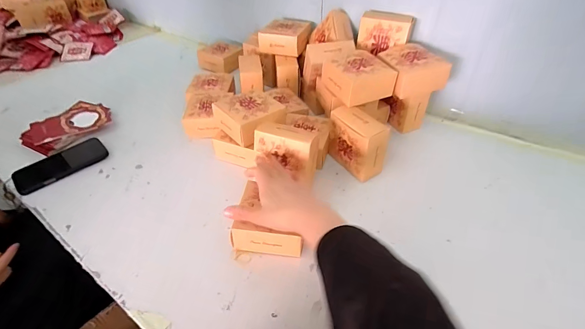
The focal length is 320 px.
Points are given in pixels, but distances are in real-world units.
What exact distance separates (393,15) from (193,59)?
67.0 cm

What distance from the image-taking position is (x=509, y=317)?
1.403 feet

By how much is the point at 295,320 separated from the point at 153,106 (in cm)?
65.8

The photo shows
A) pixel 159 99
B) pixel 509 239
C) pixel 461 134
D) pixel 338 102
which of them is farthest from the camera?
pixel 159 99

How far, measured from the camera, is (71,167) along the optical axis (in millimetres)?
634

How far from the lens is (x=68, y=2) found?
4.159ft

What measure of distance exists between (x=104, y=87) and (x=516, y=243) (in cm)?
100.8

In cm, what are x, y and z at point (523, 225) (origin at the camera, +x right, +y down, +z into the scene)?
(35.9, 9.6, 49.8)

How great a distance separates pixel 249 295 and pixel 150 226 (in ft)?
0.681

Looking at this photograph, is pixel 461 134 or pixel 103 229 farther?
pixel 461 134

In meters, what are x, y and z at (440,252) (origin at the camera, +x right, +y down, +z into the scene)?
(0.222, 0.132, 0.480)

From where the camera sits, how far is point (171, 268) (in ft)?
1.530

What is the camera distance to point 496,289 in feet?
1.479

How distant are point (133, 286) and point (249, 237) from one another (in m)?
0.173

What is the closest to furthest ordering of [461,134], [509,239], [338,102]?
[509,239] < [338,102] < [461,134]

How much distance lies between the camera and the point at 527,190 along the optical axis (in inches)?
21.05

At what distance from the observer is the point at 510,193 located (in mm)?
538

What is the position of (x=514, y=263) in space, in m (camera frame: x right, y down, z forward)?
(0.322, 0.144, 0.463)

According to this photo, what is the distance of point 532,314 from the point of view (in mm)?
424

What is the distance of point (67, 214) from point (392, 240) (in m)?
0.545

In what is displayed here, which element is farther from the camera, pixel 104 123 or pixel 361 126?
pixel 104 123

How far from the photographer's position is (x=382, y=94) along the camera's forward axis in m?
0.620

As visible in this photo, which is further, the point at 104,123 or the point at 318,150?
the point at 104,123
